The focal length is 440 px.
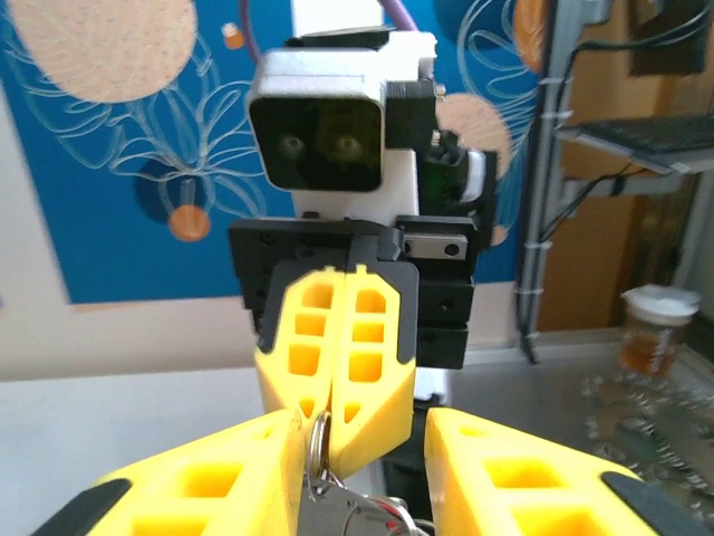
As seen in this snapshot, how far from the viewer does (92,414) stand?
0.670m

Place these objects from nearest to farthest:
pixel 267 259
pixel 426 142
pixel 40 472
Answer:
pixel 426 142 < pixel 267 259 < pixel 40 472

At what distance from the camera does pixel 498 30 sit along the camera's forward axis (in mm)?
622

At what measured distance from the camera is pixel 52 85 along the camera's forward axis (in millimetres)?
617

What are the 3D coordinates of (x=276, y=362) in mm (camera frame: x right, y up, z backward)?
(-25, -29, -136)

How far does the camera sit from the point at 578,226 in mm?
946

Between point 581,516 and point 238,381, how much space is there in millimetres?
734

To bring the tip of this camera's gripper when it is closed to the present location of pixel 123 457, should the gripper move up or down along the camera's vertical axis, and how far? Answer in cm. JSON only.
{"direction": "down", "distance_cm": 22.3}

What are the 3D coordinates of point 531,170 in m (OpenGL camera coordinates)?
(0.272, 0.152, -0.685)

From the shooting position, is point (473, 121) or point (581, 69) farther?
point (581, 69)

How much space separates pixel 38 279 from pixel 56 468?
1.035 feet

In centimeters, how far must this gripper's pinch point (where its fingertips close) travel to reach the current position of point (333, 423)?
3.1

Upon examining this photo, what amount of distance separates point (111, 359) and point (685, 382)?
3.197 ft

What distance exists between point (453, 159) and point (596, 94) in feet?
2.284

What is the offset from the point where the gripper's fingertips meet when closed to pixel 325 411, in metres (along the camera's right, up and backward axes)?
(-0.011, -0.006, -0.031)

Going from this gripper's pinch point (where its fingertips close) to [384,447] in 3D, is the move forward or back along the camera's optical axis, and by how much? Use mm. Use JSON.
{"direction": "forward", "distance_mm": 39}

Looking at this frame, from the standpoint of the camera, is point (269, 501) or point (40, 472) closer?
point (269, 501)

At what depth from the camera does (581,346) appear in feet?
2.619

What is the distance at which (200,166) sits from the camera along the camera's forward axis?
668 millimetres

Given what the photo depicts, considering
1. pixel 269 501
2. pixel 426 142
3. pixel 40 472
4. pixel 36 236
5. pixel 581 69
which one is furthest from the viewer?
pixel 581 69

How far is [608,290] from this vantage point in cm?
103.3

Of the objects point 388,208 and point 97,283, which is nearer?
point 388,208

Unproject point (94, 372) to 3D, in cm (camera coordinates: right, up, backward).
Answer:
(-48.0, -19.1, -79.2)

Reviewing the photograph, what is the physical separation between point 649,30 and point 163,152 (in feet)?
2.325

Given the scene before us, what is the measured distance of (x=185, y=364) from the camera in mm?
795

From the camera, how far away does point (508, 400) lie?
0.672 m

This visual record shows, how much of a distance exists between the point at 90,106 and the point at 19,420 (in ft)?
1.594
